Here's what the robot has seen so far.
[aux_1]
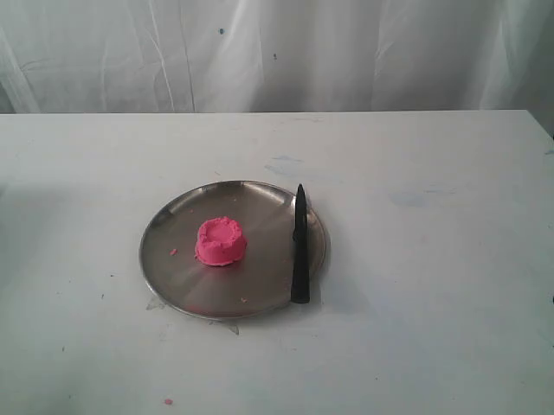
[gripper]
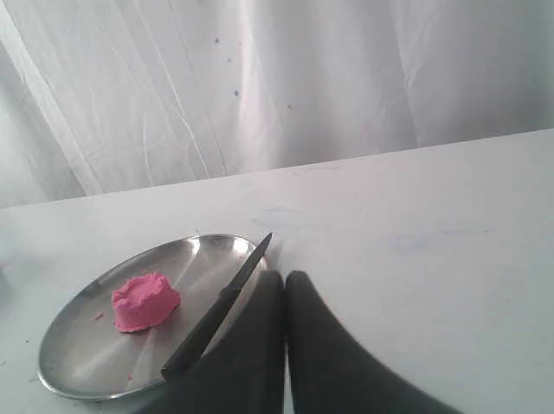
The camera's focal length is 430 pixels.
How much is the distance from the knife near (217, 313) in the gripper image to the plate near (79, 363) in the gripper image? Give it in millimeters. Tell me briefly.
The distance is about 149 mm.
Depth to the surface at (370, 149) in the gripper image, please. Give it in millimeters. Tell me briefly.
782 mm from the camera.
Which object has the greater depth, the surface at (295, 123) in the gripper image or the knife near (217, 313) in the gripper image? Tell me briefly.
The surface at (295, 123) in the gripper image is the farther one.
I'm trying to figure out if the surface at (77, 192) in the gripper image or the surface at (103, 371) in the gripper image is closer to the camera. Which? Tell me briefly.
Closer: the surface at (103, 371) in the gripper image
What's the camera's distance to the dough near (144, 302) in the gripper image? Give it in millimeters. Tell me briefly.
460 mm or so.
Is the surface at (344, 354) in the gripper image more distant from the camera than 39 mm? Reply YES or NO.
YES
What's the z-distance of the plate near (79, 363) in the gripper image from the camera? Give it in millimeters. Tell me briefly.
It's roughly 430 mm from the lens.
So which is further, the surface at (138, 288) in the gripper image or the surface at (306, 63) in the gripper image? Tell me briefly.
The more distant is the surface at (306, 63) in the gripper image.
